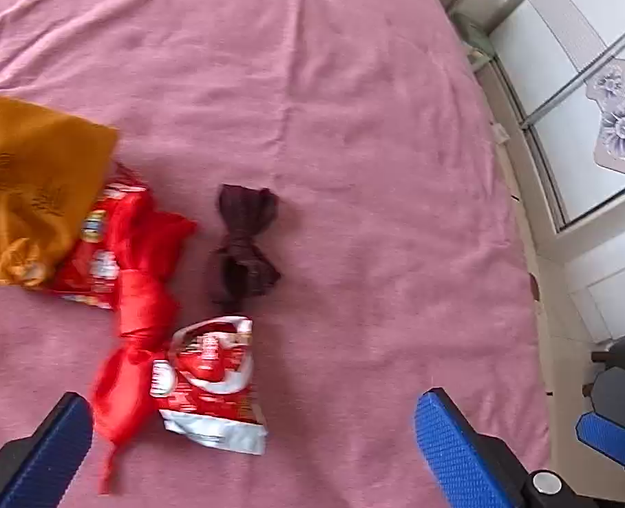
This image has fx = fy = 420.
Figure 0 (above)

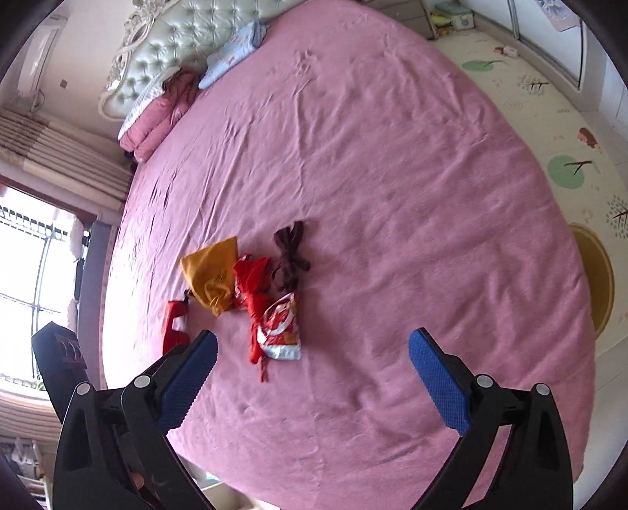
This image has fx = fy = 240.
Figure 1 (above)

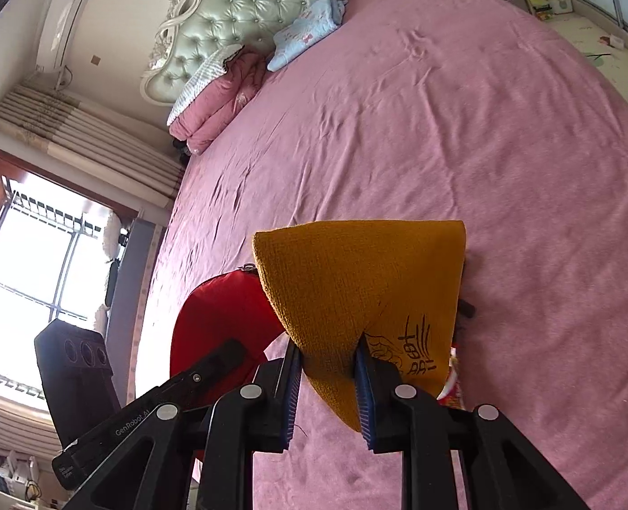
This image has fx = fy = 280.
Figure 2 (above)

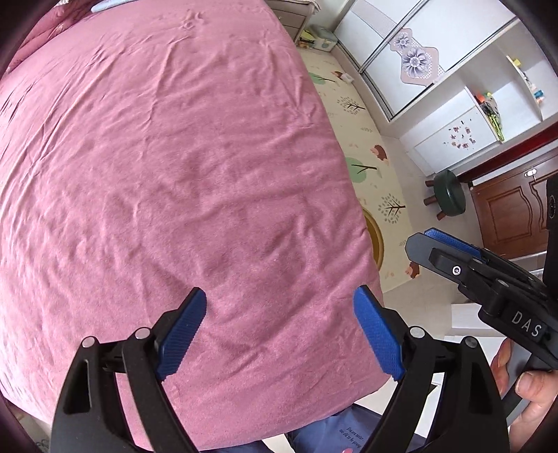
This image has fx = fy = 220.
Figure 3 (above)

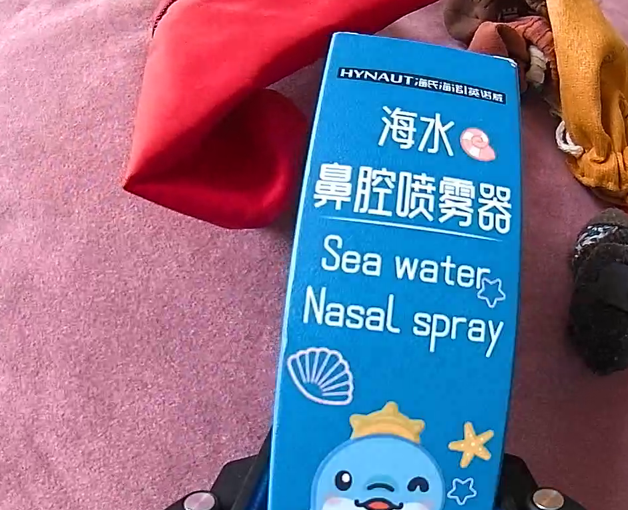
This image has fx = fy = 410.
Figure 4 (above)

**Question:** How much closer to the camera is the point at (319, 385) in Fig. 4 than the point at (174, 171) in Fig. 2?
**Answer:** 78 inches.

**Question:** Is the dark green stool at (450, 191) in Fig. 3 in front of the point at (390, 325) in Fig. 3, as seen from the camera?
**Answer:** No.

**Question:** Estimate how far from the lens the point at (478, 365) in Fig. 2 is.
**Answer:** Approx. 9 inches.

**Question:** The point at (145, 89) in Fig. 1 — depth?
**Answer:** Approx. 41 inches.

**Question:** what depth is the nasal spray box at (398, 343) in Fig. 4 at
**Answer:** Approx. 3 inches.

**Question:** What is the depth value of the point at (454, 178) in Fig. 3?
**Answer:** Approx. 46 inches.

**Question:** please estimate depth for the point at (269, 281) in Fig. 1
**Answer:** Approx. 15 inches.

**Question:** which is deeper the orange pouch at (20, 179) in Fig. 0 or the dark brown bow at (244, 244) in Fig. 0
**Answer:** The dark brown bow.

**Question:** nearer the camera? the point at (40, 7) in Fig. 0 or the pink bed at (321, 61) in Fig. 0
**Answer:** The point at (40, 7) in Fig. 0.

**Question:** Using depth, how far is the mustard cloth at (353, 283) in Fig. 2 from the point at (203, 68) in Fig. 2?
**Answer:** Approx. 68 inches.

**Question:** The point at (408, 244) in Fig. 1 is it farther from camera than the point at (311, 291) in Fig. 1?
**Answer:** No.

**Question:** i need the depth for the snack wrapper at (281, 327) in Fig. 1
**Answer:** Approx. 12 inches.

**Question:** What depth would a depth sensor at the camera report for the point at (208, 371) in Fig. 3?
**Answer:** Approx. 9 inches.

